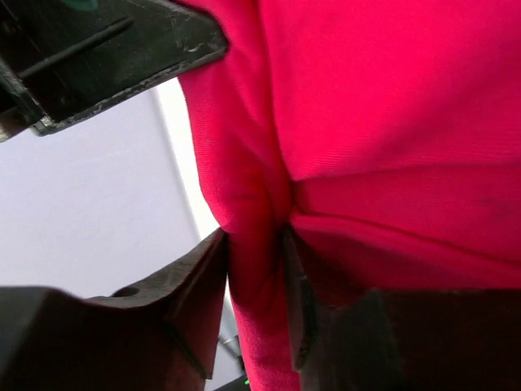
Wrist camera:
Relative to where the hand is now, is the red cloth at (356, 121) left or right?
right
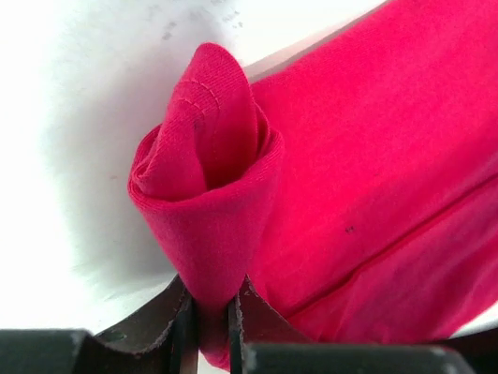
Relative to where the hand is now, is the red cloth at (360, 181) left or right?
right
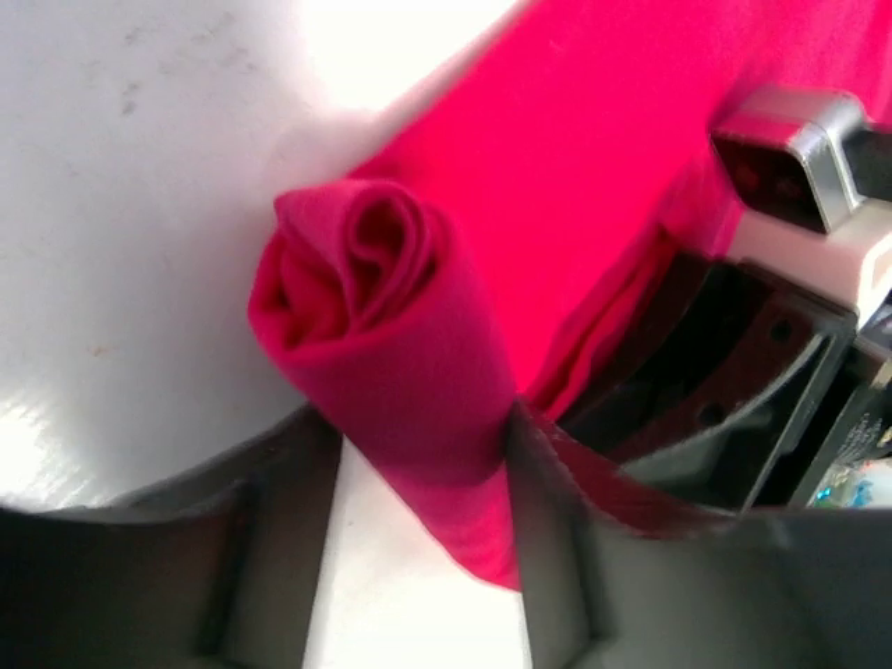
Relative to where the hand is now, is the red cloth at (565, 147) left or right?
right
